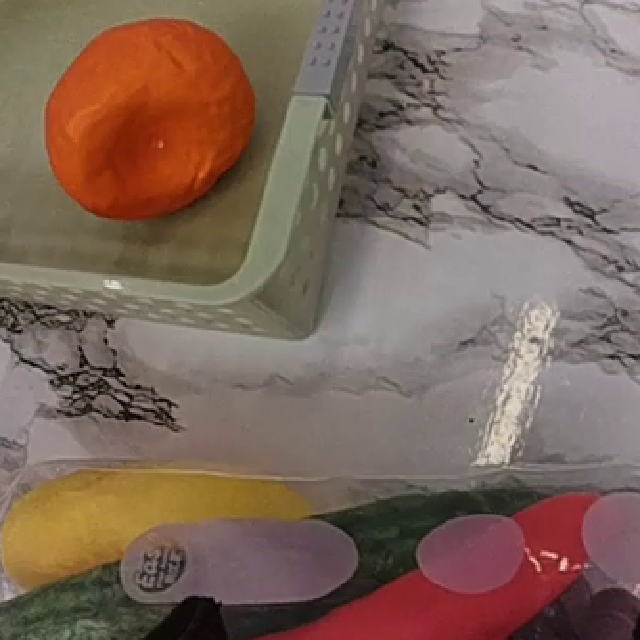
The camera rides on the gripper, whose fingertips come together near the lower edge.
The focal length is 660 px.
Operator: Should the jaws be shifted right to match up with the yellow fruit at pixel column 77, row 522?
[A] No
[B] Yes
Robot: A
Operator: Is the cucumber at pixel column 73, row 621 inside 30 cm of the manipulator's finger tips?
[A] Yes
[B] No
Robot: A
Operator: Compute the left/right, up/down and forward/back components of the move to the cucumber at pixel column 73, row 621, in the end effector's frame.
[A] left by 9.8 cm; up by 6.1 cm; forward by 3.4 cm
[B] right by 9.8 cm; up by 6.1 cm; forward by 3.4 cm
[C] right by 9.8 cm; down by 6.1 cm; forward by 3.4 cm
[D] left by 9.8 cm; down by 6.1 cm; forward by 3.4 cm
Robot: D
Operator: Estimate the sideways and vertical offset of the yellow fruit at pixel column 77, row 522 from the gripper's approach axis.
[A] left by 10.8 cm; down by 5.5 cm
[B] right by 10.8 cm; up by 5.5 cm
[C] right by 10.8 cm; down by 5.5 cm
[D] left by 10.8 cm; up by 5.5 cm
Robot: A
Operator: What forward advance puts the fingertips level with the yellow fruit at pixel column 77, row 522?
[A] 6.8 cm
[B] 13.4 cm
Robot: A
